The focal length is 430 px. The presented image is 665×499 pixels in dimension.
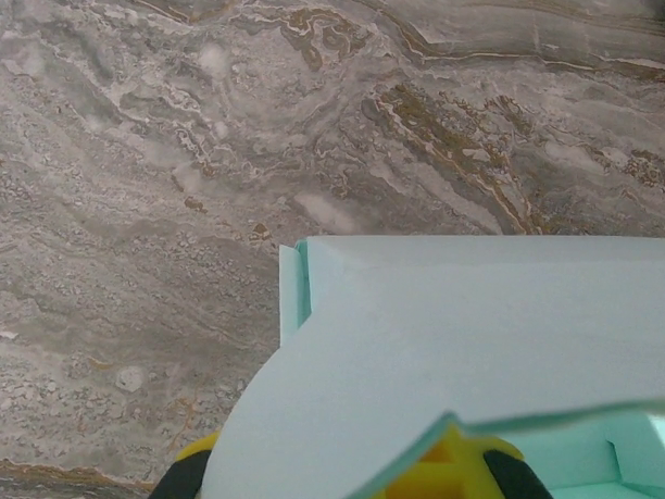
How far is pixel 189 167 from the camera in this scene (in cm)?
21.4

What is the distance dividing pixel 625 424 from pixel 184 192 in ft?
0.778

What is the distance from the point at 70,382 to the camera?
0.173 m

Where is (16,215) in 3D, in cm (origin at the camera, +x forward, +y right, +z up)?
(19.3, -14.2, 1.5)

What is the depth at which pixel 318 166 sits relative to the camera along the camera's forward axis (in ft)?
0.737

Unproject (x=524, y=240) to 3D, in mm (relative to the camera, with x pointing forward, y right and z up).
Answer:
(203, 93, 4)

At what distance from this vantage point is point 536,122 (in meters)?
0.258

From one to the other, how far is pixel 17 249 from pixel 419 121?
0.211 m

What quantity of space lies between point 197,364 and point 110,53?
0.571 feet

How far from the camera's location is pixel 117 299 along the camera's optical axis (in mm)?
187

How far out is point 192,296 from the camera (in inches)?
7.57

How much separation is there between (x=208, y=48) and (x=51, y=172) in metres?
0.107

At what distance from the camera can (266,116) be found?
0.231m

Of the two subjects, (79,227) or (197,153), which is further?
(197,153)

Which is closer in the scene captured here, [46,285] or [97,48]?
[46,285]

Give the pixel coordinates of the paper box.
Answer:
(478,335)

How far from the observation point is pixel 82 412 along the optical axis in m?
0.170

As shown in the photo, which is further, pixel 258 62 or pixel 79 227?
pixel 258 62
